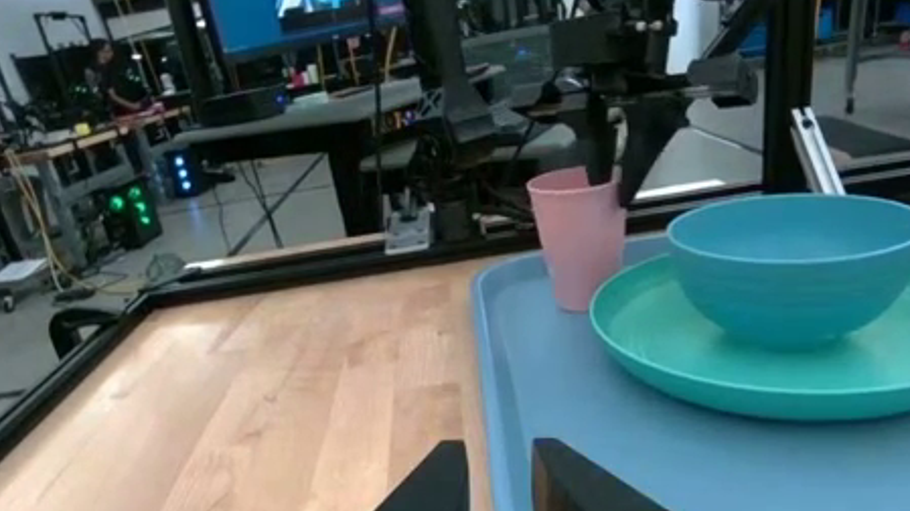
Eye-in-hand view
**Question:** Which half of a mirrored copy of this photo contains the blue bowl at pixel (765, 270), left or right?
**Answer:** left

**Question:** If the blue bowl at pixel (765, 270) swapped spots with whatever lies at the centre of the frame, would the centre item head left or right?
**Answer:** right

